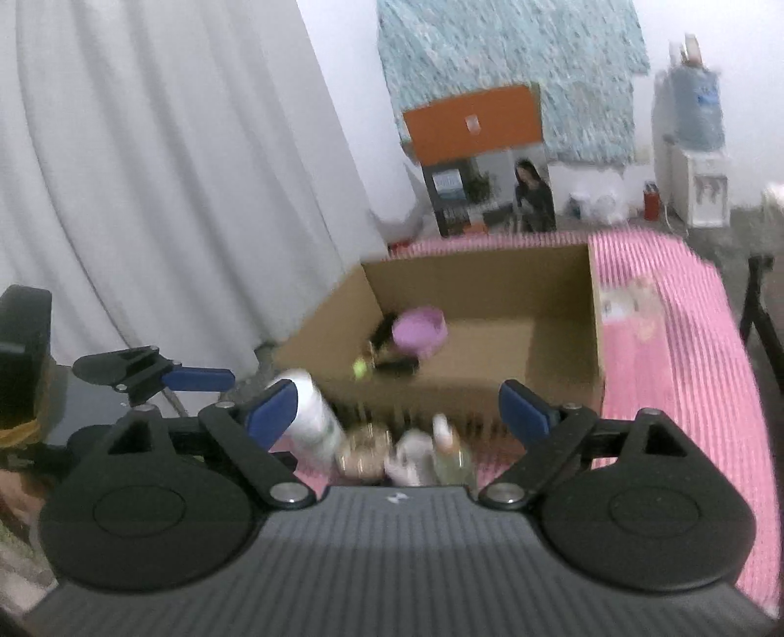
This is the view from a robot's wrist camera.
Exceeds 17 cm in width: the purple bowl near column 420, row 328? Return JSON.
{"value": false}

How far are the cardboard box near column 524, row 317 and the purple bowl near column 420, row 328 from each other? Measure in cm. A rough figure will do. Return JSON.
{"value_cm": 15}

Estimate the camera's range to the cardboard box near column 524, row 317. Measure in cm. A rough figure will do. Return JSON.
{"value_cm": 49}

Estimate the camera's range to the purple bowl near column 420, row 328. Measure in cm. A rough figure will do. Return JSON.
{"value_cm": 53}

